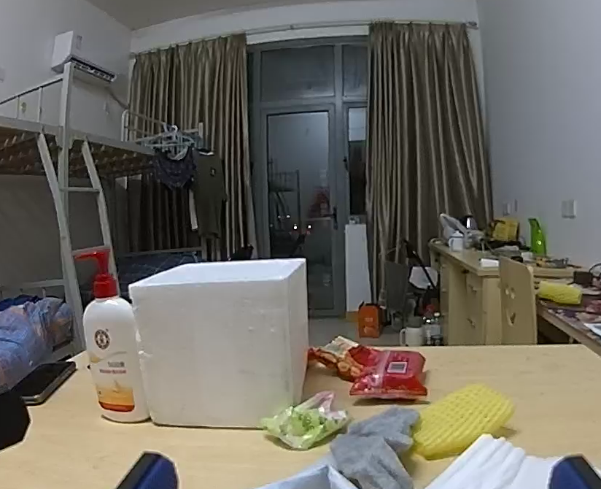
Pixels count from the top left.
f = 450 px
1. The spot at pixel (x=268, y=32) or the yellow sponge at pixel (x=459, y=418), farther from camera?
The farther one is the spot at pixel (x=268, y=32).
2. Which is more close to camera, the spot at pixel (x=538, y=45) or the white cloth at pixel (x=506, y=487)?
It looks like the white cloth at pixel (x=506, y=487) is nearer.
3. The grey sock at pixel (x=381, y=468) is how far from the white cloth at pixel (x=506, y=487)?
approx 110 millimetres
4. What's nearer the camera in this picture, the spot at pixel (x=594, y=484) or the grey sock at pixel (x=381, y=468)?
The spot at pixel (x=594, y=484) sits closer.
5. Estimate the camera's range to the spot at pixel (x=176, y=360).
About 450 millimetres from the camera.
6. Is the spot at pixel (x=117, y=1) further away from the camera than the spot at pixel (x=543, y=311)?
yes
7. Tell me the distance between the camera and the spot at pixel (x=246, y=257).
It's 3106 millimetres away.
